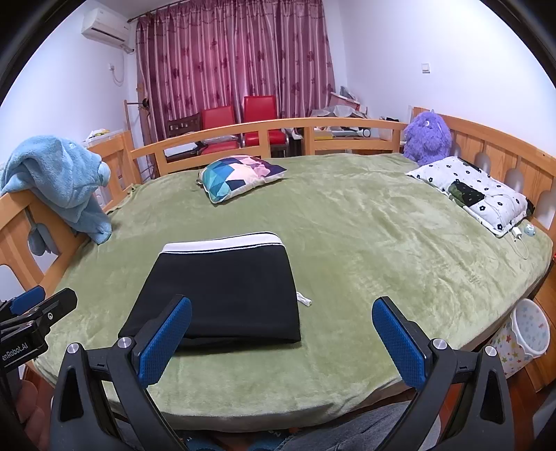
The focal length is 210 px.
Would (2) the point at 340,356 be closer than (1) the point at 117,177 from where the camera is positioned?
Yes

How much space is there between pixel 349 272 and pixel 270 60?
2501 millimetres

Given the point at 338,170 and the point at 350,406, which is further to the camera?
the point at 338,170

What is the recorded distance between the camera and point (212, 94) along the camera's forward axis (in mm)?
1933

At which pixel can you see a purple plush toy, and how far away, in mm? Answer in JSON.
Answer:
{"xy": [427, 137], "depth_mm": 968}

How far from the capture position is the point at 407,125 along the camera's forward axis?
1.154m

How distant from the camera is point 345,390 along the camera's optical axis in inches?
9.86

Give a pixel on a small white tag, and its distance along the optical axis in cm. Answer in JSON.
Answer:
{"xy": [303, 299], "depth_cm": 39.5}

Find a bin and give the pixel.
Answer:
(525,330)

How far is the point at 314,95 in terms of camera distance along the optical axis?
215.9 cm

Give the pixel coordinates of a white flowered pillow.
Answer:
(476,193)

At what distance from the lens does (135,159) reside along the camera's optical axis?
3.503 ft

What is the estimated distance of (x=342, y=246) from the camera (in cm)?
53.0

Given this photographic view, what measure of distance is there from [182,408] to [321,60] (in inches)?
117.62

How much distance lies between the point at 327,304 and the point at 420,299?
19.7 cm

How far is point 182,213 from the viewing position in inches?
29.77

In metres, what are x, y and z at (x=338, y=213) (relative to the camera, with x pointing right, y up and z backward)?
(0.183, 0.076, -0.674)

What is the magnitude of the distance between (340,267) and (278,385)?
11.37 inches

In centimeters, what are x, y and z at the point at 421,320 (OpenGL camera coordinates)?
(26.1, -15.7, -31.6)

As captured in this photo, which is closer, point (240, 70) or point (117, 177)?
point (117, 177)

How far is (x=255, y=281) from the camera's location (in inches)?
15.10
